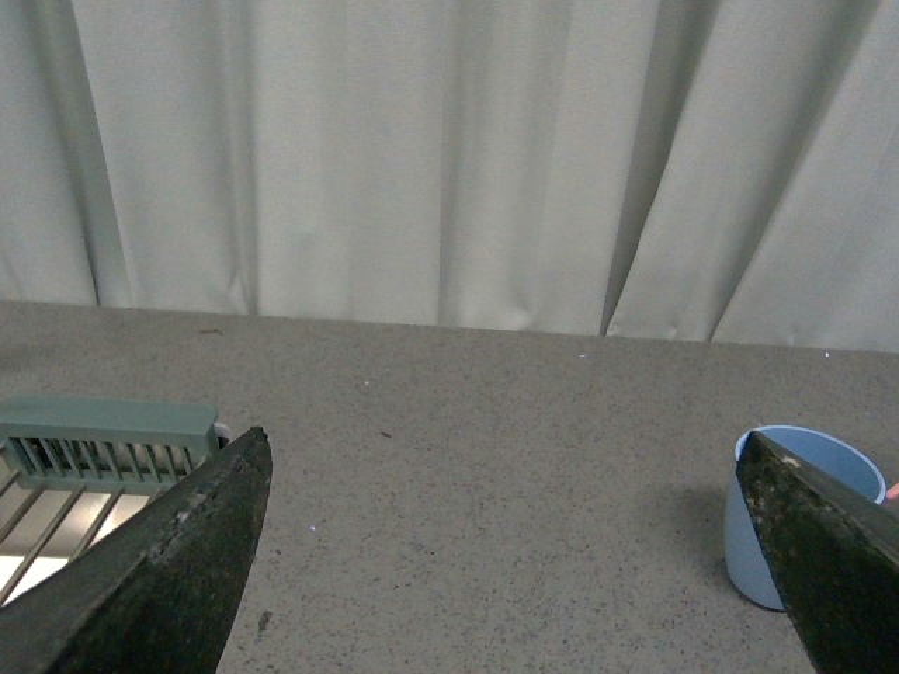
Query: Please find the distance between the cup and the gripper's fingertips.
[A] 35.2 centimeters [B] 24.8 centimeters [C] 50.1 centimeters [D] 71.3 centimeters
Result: A
